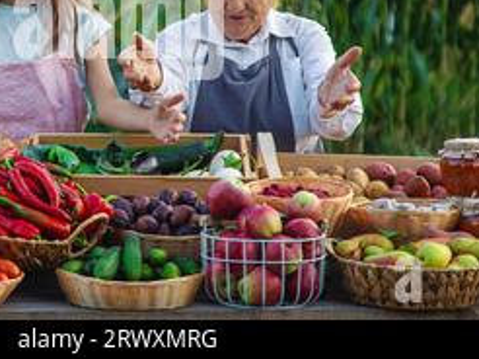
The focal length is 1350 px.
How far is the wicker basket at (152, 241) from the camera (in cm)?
339.3
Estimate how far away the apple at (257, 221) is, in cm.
326.4
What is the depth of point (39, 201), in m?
3.41
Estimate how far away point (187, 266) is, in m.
3.31
